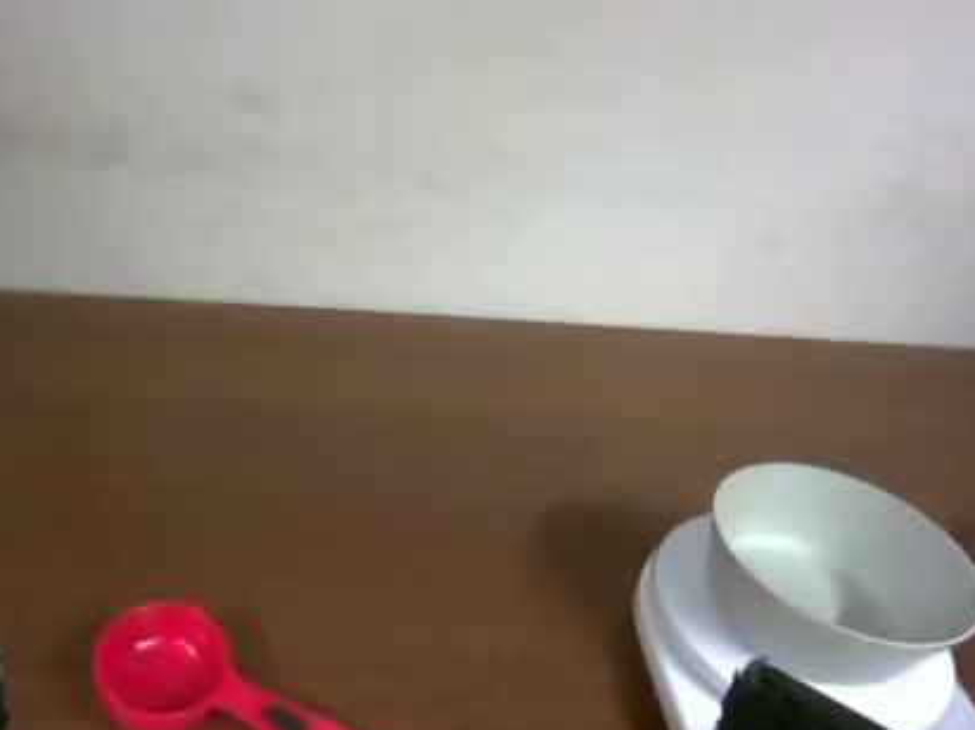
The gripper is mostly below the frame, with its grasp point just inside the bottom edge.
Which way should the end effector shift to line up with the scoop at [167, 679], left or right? Left, judging by the image.
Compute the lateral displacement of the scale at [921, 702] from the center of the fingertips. Close to 0.253 m to the right.
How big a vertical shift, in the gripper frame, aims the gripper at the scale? Roughly 0.197 m down.
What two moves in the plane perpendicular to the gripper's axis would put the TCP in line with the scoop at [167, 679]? Go 0.098 m to the left and 0.192 m down.
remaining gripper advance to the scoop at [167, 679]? The scoop at [167, 679] is 0.201 m ahead.
